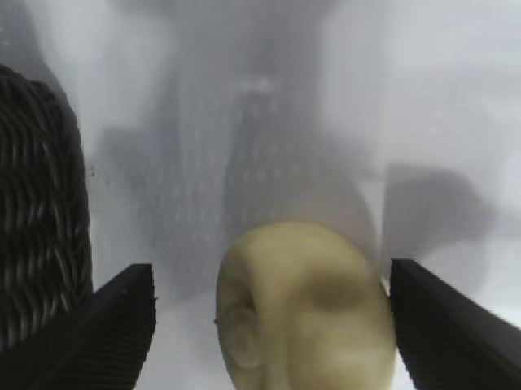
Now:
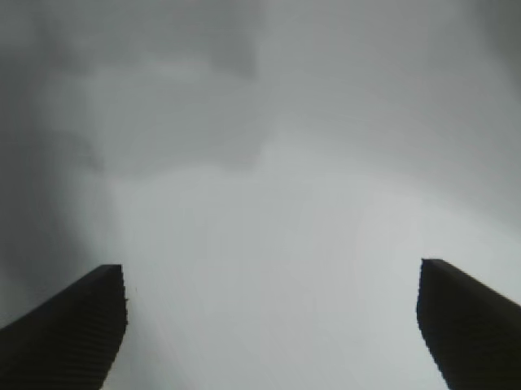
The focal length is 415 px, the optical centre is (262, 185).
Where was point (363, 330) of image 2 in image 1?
out of view
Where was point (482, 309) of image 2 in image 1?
on the gripper
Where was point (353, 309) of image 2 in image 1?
out of view
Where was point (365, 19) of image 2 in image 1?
out of view
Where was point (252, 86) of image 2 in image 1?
out of view
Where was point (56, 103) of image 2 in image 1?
out of view
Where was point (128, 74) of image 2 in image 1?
out of view
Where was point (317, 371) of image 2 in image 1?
out of view
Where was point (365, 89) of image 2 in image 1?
out of view
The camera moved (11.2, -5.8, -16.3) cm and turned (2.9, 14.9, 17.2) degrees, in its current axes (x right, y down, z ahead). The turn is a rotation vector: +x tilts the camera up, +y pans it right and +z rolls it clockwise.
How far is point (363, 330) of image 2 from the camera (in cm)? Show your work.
Same point in image 1: out of view, so can't triangulate
Depth by eye ≈ 32.7 cm
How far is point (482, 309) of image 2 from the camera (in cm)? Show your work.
Same point in image 1: it moves with the camera, so can't triangulate
Depth by eye ≈ 8.8 cm
